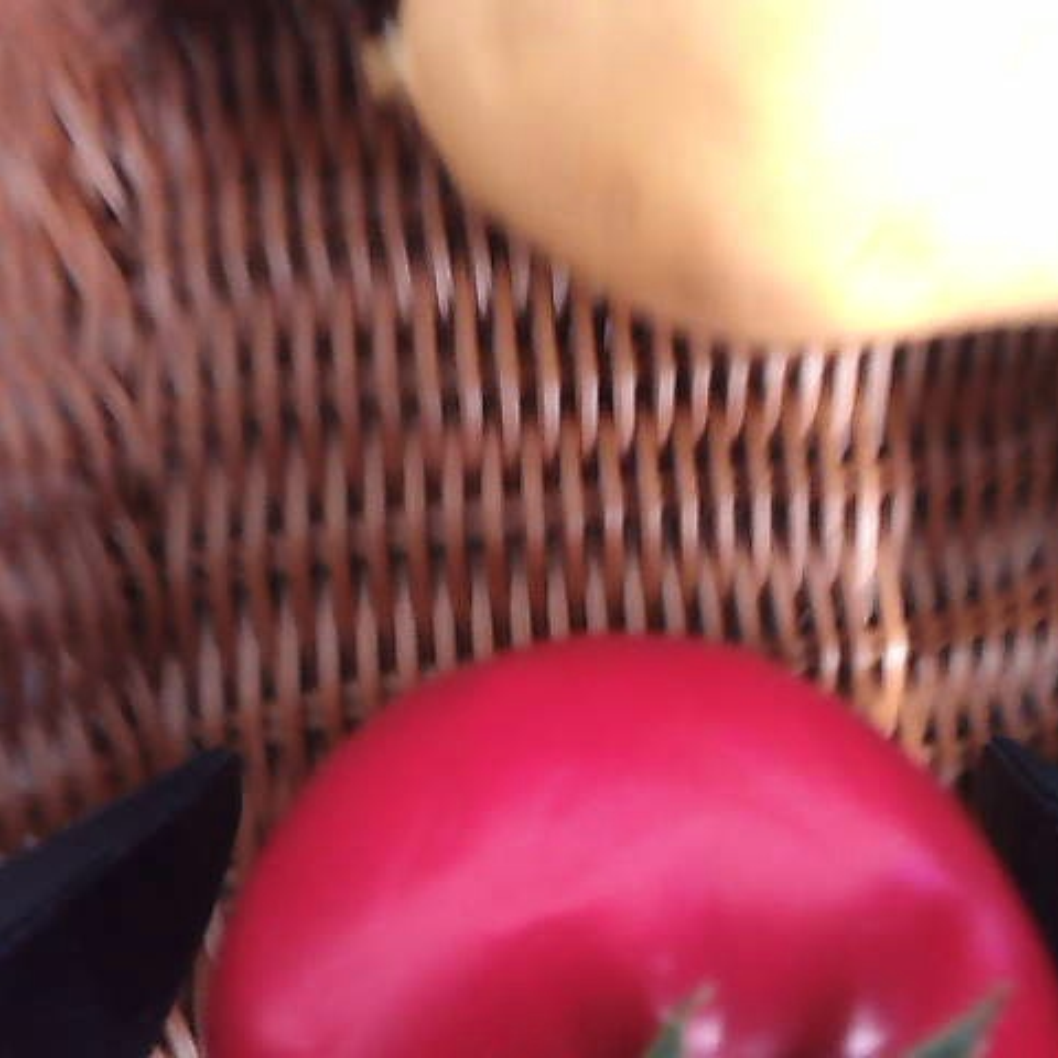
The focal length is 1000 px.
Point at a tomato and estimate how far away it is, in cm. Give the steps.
Position in the image: (585, 836)
Edge pixels: (267, 847), (986, 847)
Size in the image = 986 − 267 = 719 px
Actual size ≈ 6.3 cm
Depth = focal length × actual size ÷ size in the image = 1000 × 6.3 ÷ 719 = 8.8 cm
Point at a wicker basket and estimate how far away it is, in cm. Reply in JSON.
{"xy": [267, 441], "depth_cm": 13.8}
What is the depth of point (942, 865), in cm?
8.4
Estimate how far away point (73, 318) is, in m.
0.126
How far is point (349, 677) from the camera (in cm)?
14.3
